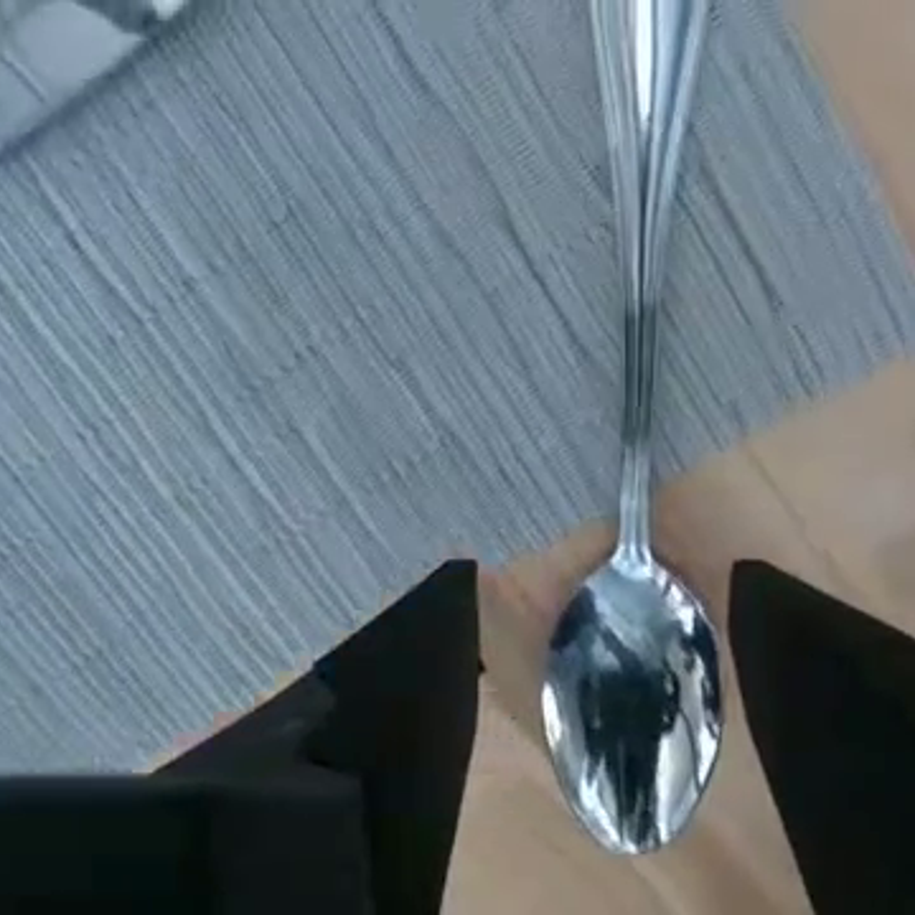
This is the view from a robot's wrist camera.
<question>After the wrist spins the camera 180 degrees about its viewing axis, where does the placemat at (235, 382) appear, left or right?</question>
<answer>Right.</answer>
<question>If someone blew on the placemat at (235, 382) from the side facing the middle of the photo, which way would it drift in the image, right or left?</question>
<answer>Left.</answer>
